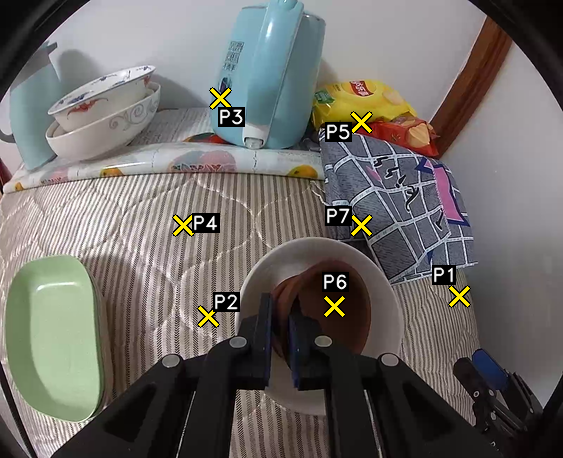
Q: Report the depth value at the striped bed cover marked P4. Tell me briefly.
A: Maybe 203 mm.
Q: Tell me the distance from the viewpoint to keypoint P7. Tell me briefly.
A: 202 mm from the camera.
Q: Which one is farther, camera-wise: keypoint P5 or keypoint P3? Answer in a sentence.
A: My answer is keypoint P5.
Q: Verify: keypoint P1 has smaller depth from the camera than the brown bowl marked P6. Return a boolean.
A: false
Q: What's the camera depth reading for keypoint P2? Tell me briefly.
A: Approximately 168 mm.
